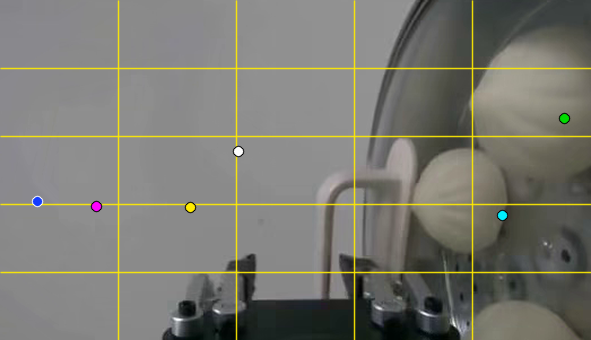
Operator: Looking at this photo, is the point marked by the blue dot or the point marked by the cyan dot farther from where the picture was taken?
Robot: The point marked by the blue dot
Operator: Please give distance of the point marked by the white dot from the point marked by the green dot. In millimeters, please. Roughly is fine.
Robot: 404 millimetres
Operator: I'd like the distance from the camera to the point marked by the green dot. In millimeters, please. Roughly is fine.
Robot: 179 millimetres
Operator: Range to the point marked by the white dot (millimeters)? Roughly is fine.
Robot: 526 millimetres
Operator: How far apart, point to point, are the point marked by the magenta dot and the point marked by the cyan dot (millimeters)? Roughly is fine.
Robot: 507 millimetres
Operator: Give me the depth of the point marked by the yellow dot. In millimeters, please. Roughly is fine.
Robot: 532 millimetres
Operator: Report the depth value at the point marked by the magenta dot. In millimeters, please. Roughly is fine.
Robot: 524 millimetres
